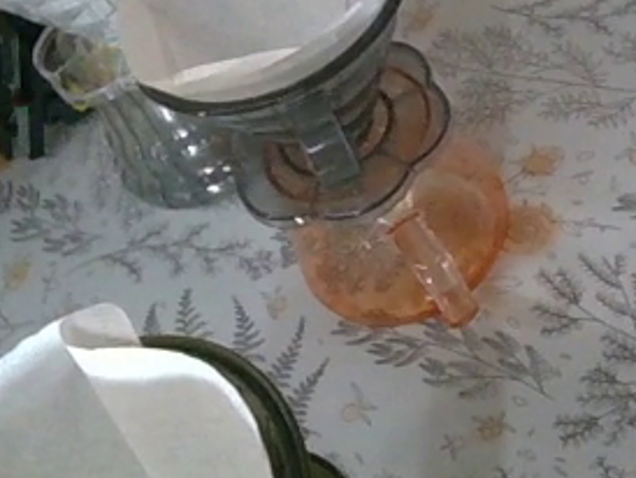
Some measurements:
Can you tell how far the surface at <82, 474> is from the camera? The range from the camera to the surface at <82, 474> is 0.251 metres.
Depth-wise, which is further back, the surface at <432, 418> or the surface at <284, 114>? Between the surface at <432, 418> and the surface at <284, 114>, the object deeper in the scene is the surface at <432, 418>.
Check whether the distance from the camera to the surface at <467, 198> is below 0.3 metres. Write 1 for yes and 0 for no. 0
